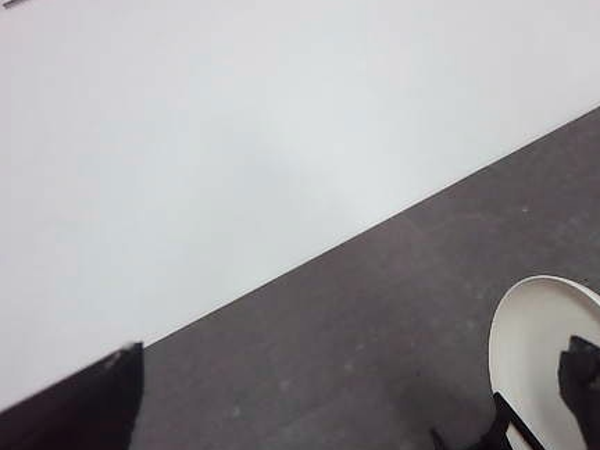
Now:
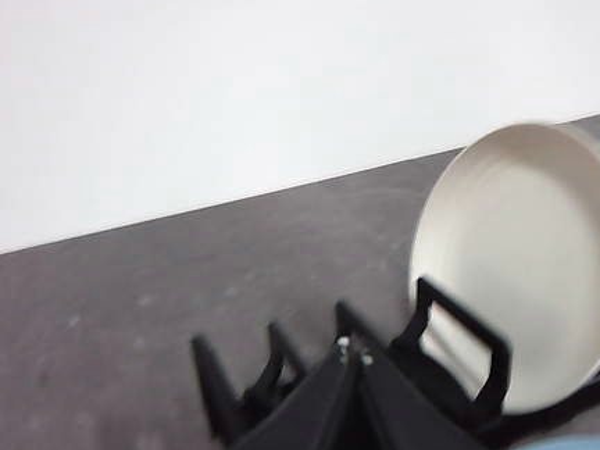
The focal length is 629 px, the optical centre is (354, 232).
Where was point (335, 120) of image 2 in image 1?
[410, 149]
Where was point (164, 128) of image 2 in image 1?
[263, 204]
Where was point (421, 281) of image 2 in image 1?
[499, 396]
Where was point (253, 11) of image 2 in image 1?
[316, 85]
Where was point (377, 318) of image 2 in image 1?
[470, 393]
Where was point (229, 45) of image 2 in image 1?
[302, 120]
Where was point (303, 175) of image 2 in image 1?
[390, 202]
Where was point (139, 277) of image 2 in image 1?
[274, 356]
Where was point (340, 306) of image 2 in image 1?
[435, 432]
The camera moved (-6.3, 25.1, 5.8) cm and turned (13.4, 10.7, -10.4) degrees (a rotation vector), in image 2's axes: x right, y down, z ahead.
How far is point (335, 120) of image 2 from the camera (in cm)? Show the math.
Match in image 1: (410, 149)
Lens distortion: small
Without the rotation = (410, 149) rotated by (-13.4, -10.7, 10.4) degrees = (293, 297)
Disparity in y = 297 − 120 = 177 px
Pixels from centre = 297 − 232 = 65 px
Depth = (focal length × move down − pixels from centre × move ahead) / disparity = (629 × 25.1 − 65 × 5.8) / 177 = (15787.9 − 377) / 177 = 15410.9 / 177 = 87.1 cm
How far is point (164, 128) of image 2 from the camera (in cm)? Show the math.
Match in image 1: (263, 204)
Lens distortion: small
Without the rotation = (263, 204) rotated by (-13.4, -10.7, 10.4) degrees = (129, 326)
Disparity in y = 326 − 128 = 198 px
Pixels from centre = 326 − 232 = 94 px
Depth = (focal length × move down − pixels from centre × move ahead) / disparity = (629 × 25.1 − 94 × 5.8) / 198 = (15787.9 − 545.2) / 198 = 15242.7 / 198 = 77.0 cm
